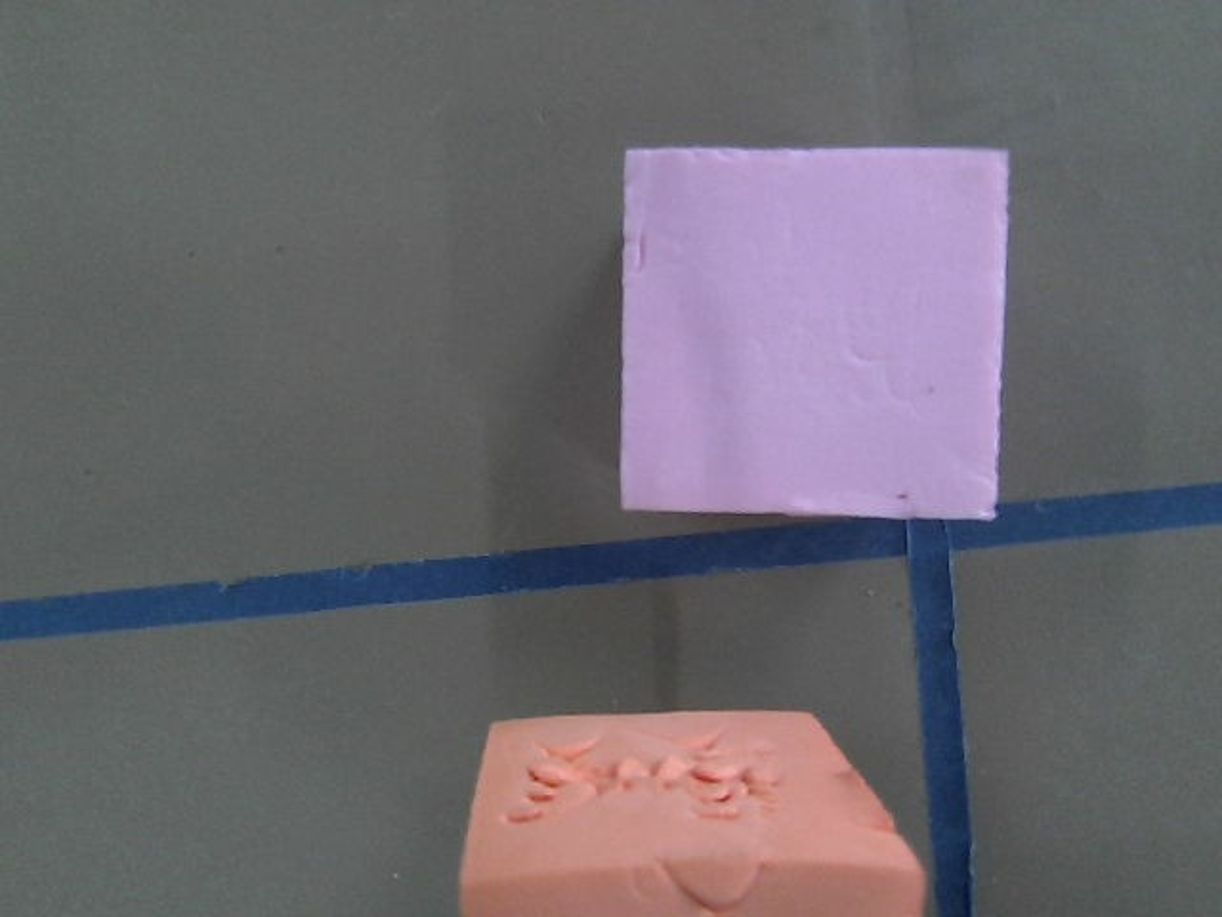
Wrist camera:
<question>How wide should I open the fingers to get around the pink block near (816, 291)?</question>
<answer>It measures about 6.1 centimeters.</answer>
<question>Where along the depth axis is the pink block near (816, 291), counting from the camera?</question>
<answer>14.4 centimeters, roughly.</answer>
